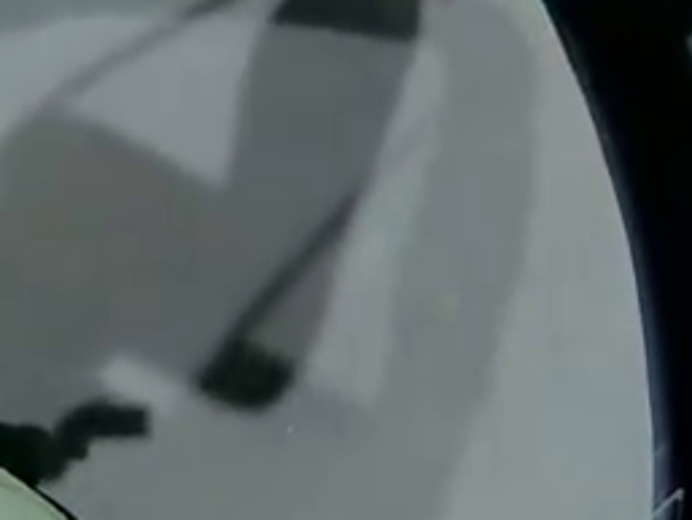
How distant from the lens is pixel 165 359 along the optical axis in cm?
27.8

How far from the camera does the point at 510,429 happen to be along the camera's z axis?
40.6cm

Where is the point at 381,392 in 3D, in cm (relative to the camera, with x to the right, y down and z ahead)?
(2.3, 7.9, 34.6)

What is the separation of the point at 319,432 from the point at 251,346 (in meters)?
0.065

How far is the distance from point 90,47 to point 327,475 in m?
0.284

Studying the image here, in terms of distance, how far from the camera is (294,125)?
0.352 meters

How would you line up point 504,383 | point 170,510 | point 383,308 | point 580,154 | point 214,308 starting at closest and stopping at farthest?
point 170,510 < point 214,308 < point 383,308 < point 504,383 < point 580,154

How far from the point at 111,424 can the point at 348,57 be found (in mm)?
289

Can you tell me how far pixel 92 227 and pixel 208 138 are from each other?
87mm

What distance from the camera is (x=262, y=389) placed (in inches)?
11.97

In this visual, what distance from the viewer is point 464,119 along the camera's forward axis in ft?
1.449

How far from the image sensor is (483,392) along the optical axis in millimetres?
395

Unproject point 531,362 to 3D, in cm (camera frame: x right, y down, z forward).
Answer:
(15.0, 7.1, 43.1)

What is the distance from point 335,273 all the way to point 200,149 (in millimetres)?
106

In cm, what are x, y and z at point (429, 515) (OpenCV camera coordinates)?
(6.5, 16.3, 35.3)

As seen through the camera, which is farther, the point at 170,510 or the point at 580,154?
the point at 580,154

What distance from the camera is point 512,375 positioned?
415mm

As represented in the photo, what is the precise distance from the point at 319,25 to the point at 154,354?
0.839 ft

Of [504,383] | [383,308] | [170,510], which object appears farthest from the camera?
[504,383]

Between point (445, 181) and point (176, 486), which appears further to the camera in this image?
point (445, 181)

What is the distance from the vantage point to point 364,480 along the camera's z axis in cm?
32.9

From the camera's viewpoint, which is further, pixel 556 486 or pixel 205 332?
pixel 556 486

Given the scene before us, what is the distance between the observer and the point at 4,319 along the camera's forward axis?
0.781 ft
